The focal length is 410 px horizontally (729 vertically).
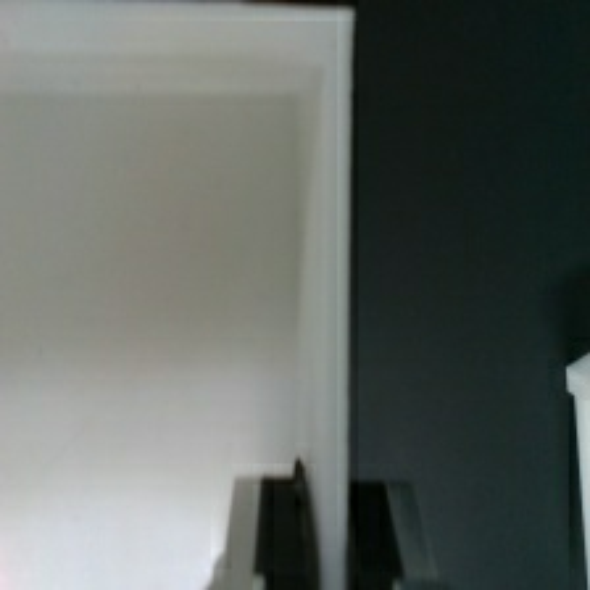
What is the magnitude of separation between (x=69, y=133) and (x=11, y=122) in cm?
1.8

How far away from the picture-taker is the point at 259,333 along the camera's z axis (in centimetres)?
14.6

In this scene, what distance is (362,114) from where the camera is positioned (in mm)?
183

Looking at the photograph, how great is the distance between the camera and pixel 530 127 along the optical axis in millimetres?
199

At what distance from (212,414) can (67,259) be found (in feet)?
0.182

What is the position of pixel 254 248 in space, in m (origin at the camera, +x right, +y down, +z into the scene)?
(-0.016, -0.008, 0.144)

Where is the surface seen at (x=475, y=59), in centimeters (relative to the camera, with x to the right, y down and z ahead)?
(8.0, -5.9, 19.1)

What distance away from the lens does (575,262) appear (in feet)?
0.688

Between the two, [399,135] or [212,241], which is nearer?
[212,241]

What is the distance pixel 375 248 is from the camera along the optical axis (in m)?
0.190

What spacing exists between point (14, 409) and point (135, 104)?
70 mm

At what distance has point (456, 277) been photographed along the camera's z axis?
0.199 metres

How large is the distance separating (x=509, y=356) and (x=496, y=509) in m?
0.045

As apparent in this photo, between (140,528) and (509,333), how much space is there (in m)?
0.174

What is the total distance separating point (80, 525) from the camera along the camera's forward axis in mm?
143

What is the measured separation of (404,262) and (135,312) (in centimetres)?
11.7

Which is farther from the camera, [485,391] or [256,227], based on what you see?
[485,391]

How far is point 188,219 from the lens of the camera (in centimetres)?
14.1

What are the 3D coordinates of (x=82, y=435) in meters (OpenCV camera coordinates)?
(-0.073, 0.028, 0.141)

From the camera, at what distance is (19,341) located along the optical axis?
137 millimetres
